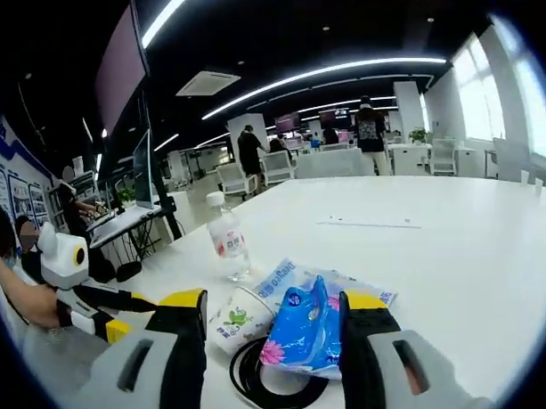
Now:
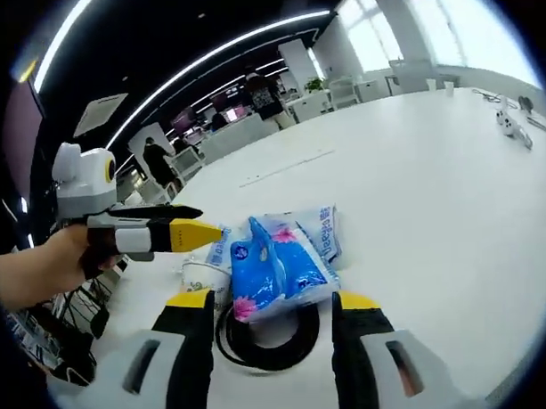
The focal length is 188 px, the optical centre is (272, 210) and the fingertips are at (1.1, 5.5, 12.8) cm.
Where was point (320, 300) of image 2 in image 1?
[333, 379]
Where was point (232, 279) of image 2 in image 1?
[274, 321]
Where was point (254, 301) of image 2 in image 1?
[283, 352]
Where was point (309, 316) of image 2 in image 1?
[317, 385]
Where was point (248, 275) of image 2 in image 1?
[290, 325]
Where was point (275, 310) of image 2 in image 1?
[296, 372]
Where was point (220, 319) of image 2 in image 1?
[242, 347]
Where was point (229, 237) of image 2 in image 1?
[290, 273]
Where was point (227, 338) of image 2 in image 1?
[240, 365]
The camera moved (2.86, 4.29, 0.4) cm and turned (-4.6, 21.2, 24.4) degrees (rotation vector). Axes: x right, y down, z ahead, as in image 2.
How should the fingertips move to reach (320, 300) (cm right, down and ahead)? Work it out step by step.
Match in image 1: (333, 379)
Lens distortion: too large to triangulate
Estimated depth ≈ 17.9 cm
Right of the camera ≈ 5.2 cm
Down from the camera ≈ 9.7 cm
From the fingertips = (right, down, depth) - fingertips = (5.2, 9.7, 17.9) - (1.1, 5.5, 12.8) = (4.1, 4.2, 5.1) cm
Between the fingers? no
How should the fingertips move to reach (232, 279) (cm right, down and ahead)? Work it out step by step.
Match in image 1: (274, 321)
Lens distortion: too large to triangulate
Estimated depth ≈ 21.9 cm
Right of the camera ≈ -5.0 cm
Down from the camera ≈ 8.6 cm
From the fingertips = (right, down, depth) - fingertips = (-5.0, 8.6, 21.9) - (1.1, 5.5, 12.8) = (-6.1, 3.1, 9.1) cm
Between the fingers? no
